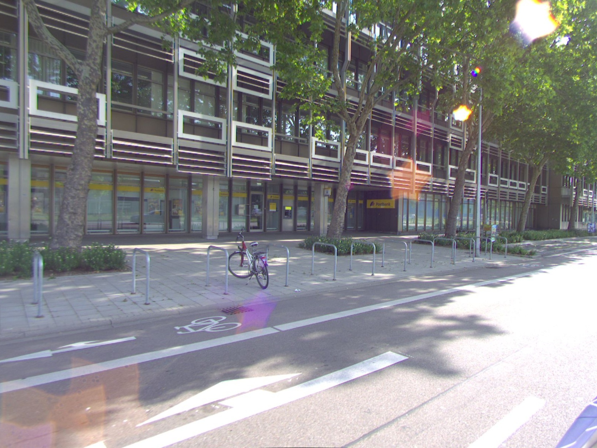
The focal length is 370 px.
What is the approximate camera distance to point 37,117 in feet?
43.4

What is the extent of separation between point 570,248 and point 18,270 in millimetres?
25766

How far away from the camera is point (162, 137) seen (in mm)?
14992

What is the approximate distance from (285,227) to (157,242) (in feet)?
33.4

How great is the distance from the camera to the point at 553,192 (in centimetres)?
4515

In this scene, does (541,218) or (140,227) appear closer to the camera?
(140,227)

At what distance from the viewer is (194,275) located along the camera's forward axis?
8.85m

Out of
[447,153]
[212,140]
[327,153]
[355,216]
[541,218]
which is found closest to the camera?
[212,140]

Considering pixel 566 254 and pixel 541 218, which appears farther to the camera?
pixel 541 218

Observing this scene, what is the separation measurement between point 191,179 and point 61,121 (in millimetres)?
7297

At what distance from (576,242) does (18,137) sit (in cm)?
3170

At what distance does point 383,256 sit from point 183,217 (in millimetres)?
11782

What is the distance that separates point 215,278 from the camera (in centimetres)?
858

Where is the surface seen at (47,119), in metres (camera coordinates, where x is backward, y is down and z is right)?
(-13.44, -3.63, -9.03)

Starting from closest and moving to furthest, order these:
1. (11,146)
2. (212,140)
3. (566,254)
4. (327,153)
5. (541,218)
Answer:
(11,146)
(212,140)
(566,254)
(327,153)
(541,218)

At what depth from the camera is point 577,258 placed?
15.5 metres

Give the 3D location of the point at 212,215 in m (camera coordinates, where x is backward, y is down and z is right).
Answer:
(-18.12, -0.37, -4.20)

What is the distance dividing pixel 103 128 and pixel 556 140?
81.0ft

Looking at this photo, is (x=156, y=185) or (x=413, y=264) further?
(x=156, y=185)

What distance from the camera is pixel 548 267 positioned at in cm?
1224

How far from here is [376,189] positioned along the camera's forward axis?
94.0 ft

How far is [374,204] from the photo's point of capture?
94.1ft

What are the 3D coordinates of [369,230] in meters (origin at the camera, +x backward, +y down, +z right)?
(-29.16, 0.52, 5.56)
